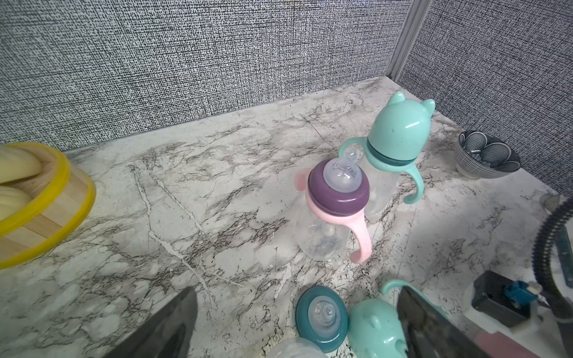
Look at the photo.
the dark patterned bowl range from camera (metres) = 0.413
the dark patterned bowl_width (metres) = 0.120
